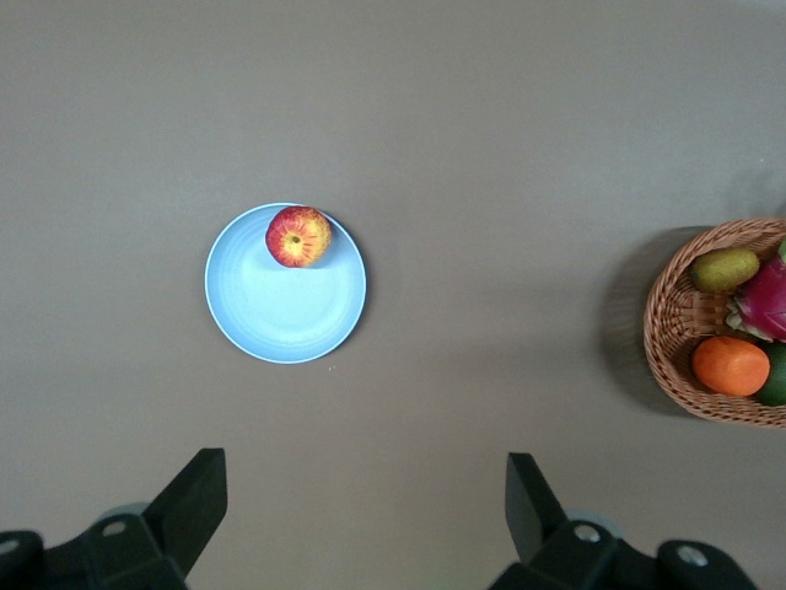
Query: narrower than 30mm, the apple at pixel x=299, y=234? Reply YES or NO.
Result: NO.
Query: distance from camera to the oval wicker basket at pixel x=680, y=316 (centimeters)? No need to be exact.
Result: 59cm.
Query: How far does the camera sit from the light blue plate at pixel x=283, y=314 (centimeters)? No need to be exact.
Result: 61cm.
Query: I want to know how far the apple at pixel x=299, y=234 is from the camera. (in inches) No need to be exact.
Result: 21in.
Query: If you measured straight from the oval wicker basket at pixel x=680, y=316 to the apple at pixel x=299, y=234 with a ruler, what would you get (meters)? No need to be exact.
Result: 0.48m.
